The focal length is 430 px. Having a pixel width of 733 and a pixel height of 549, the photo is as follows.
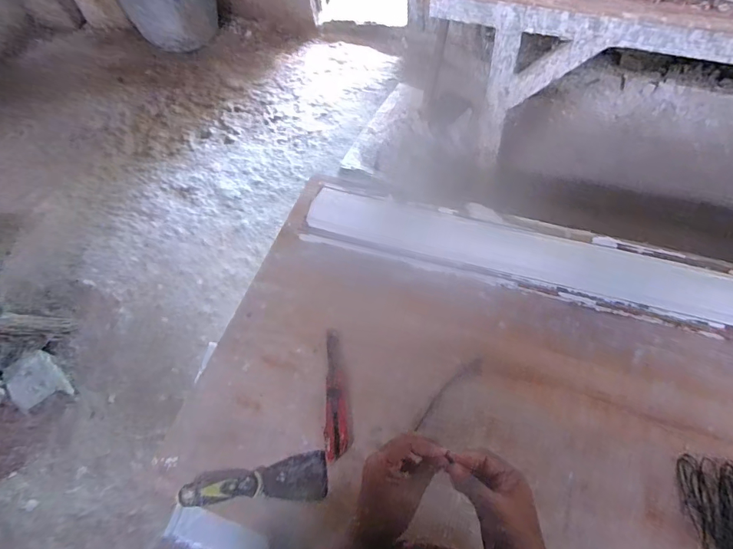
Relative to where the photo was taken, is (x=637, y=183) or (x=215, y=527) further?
(x=637, y=183)

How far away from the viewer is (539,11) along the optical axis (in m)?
1.175

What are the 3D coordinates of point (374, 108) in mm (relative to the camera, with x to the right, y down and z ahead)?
(48, -852, 2216)

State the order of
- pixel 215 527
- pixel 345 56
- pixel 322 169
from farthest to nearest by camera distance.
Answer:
pixel 345 56
pixel 322 169
pixel 215 527

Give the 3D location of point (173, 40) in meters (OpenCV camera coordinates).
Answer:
(-1.027, -1.258, 2.378)

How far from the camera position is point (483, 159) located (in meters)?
1.619

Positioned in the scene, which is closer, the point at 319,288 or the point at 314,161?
the point at 319,288

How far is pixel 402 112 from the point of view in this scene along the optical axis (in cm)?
213.4

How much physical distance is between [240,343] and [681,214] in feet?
7.474

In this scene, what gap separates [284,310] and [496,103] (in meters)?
1.120

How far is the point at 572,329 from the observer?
26.76 inches

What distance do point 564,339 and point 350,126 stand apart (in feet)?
5.775

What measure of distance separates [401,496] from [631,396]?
41.9cm

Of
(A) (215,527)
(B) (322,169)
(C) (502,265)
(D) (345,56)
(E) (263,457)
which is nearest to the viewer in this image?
(E) (263,457)

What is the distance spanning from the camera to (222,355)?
0.688 meters

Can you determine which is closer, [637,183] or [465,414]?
[465,414]

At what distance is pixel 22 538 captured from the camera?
130.4cm

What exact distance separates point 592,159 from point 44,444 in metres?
2.601

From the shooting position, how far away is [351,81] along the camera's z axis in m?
2.319

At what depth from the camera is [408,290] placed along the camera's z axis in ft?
2.351

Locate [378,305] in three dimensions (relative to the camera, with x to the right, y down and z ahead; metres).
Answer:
(0.022, 0.051, 0.712)

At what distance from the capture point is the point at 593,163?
2.191 m

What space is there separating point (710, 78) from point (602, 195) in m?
0.736
